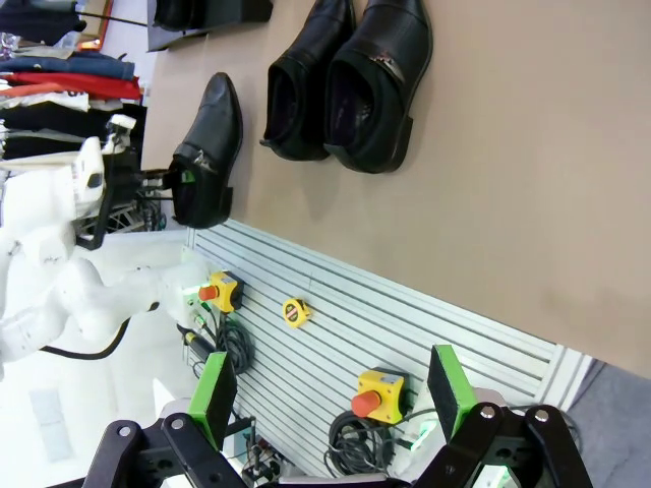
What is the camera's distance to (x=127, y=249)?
74.20 inches

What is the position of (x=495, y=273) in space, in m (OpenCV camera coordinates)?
(0.187, 0.026, 0.376)

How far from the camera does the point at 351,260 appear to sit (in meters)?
0.507

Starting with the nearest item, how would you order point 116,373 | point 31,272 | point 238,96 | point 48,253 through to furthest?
1. point 48,253
2. point 238,96
3. point 31,272
4. point 116,373

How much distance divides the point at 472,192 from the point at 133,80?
1866 mm

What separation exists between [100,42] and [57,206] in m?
6.193

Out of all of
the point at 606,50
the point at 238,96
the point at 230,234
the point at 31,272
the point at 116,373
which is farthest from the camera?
the point at 116,373

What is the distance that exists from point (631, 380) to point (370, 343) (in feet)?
3.392

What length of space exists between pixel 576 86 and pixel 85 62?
6.287 feet

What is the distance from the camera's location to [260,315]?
87.4 cm

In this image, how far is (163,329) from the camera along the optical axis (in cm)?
209.3

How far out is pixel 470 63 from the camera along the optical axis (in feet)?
1.193

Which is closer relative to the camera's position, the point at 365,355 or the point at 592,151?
the point at 592,151

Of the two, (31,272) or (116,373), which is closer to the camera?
(31,272)

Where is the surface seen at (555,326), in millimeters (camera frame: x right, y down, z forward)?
(244, 81, 332)

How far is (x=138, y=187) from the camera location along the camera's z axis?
537 millimetres

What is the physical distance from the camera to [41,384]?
1503mm

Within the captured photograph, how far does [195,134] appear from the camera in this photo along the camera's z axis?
1.927 feet

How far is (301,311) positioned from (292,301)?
0.032 meters

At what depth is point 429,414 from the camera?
0.558 m

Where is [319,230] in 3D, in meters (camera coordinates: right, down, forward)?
(-0.008, -0.029, 0.539)

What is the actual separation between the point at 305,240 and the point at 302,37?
298 millimetres

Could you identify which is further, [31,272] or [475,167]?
[31,272]
